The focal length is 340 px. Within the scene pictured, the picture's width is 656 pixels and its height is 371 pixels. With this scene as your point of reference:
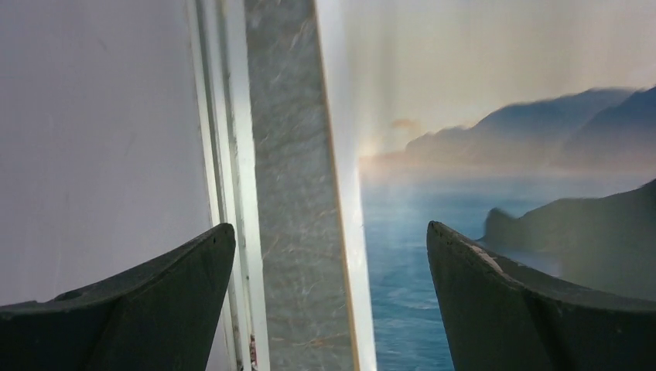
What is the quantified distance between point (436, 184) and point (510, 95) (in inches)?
2.94

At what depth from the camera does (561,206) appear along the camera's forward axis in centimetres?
22.4

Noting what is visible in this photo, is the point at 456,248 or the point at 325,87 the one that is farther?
the point at 325,87

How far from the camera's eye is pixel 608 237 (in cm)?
22.2

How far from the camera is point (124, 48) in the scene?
0.796 ft

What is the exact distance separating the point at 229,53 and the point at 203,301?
0.665 ft

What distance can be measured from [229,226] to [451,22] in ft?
0.593

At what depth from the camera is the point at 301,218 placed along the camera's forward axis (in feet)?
0.921

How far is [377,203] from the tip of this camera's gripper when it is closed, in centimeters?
11.5

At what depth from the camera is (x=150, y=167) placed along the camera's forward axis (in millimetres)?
281

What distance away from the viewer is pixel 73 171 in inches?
8.54

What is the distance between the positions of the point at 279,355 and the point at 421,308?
0.158 m

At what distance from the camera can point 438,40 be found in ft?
0.701

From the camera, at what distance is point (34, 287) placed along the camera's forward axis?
0.660 ft

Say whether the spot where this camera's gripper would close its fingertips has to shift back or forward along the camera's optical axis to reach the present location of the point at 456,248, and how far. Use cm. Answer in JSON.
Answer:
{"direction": "back", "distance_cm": 3.7}

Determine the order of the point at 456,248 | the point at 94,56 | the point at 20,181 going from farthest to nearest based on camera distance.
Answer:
the point at 94,56, the point at 20,181, the point at 456,248

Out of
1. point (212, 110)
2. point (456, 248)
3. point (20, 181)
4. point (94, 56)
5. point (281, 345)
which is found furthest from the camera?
point (281, 345)

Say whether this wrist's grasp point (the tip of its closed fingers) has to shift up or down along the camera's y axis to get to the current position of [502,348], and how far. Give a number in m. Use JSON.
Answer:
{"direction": "down", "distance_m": 0.022}

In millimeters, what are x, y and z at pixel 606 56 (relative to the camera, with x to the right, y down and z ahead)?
(159, -76, 193)

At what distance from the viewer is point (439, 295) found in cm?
12.9

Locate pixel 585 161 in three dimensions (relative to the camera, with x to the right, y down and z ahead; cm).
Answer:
(16.1, -1.6, 21.2)

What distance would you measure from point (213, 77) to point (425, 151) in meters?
0.179

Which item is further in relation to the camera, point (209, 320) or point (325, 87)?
point (325, 87)

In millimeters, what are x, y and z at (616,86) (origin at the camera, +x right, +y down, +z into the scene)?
(168, -59, 196)

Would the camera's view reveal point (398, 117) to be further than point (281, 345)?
No

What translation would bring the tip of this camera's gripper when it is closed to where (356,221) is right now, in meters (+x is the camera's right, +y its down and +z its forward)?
(0.020, 0.009, 0.118)

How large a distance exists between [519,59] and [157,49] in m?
0.269
